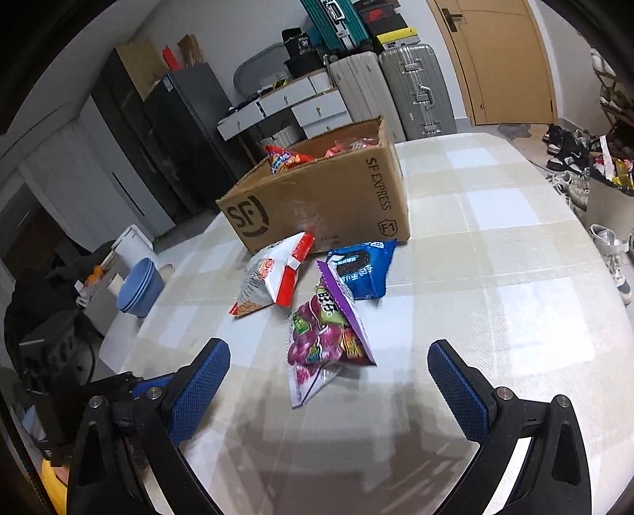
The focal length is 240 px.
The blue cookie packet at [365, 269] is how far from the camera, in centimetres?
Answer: 22.4 centimetres
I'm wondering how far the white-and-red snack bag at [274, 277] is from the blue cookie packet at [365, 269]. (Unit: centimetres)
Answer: 9.1 centimetres
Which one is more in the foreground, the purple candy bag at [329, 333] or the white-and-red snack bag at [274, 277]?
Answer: The purple candy bag
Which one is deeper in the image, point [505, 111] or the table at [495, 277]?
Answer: Point [505, 111]
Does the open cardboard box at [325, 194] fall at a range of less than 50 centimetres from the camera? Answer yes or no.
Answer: Yes
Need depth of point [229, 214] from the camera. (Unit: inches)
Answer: 11.4 inches
